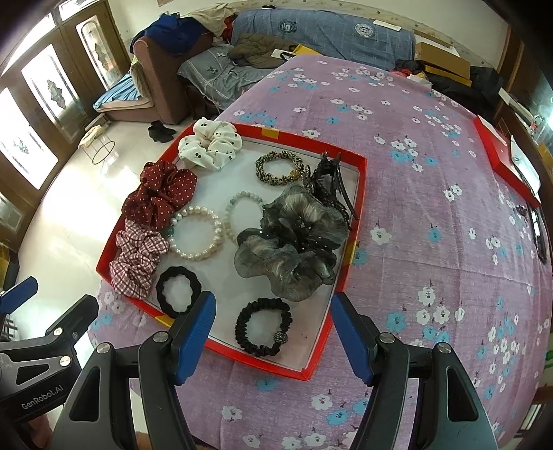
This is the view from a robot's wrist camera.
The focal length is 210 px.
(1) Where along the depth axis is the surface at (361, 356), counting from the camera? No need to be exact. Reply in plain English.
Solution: 70 mm from the camera.
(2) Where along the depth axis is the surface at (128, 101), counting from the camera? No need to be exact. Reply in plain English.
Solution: 1368 mm from the camera.
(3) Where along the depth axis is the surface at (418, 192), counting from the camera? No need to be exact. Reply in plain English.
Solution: 253 mm from the camera.
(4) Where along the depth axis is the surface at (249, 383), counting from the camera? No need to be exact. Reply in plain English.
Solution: 172 mm from the camera.
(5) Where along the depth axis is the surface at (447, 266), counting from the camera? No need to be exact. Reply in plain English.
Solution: 206 mm from the camera.
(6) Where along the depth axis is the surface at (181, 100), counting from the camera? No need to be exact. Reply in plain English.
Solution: 1403 mm from the camera.
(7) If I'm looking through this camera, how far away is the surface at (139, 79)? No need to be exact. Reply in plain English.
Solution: The camera is 1069 mm from the surface at (139, 79).
